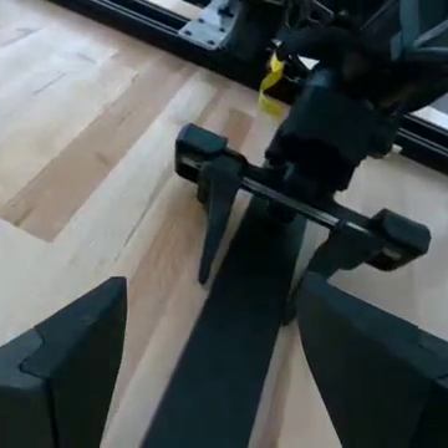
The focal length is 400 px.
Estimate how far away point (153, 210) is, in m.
0.324
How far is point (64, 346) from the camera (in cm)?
6.7
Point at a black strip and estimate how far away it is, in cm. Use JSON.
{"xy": [203, 417], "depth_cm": 22.9}
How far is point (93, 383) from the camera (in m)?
0.078
